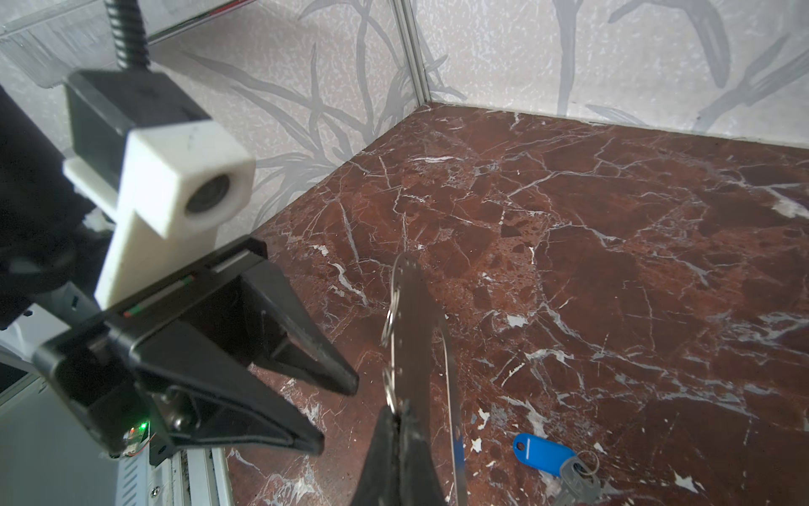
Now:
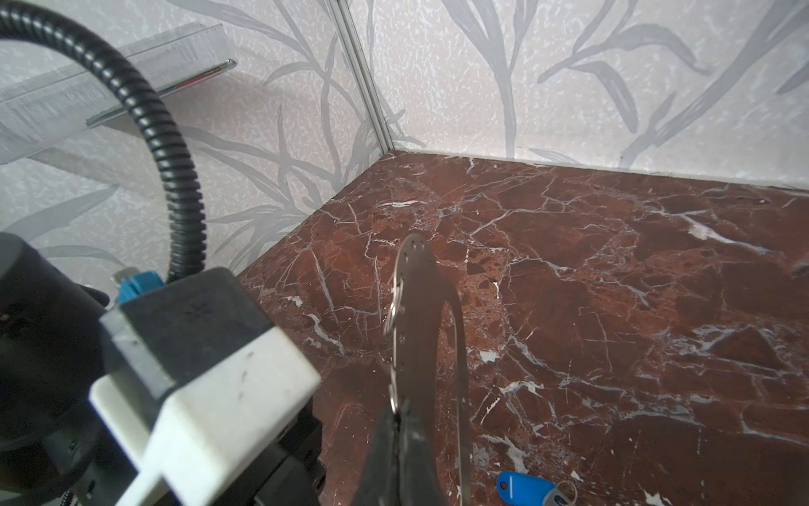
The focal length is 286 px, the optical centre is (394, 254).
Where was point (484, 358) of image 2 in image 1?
[511, 323]
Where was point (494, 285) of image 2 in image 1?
[530, 250]
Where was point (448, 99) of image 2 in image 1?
[497, 42]
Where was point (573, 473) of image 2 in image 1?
[596, 445]
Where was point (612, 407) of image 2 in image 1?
[649, 385]
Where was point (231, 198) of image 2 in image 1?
[262, 143]
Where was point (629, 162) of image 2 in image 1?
[707, 124]
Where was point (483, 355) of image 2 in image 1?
[510, 319]
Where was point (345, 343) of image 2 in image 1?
[368, 294]
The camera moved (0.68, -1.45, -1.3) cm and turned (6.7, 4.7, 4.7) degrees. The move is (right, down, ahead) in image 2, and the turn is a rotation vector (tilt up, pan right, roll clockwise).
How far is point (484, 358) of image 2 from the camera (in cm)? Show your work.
Match in image 1: (511, 323)
Lens distortion: small
Corrected for the turn = (511, 323) rotated by (-6.7, -4.7, -4.7) degrees = (494, 348)
Parallax in x = 494 − 484 = 10 px
Pixels from centre = 494 − 394 = 100 px
Depth = (focal length × move right − pixels from centre × move ahead) ÷ parallax = (286 × 0.68 − 100 × (-1.3)) ÷ 10 = (194.48 − (-130)) ÷ 10 = 324.48 ÷ 10 = 32.4 cm
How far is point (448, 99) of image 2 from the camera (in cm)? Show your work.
Match in image 1: (497, 42)
Lens distortion: small, but non-square pixels can throw off triangulation
Depth by eye ≈ 64.6 cm
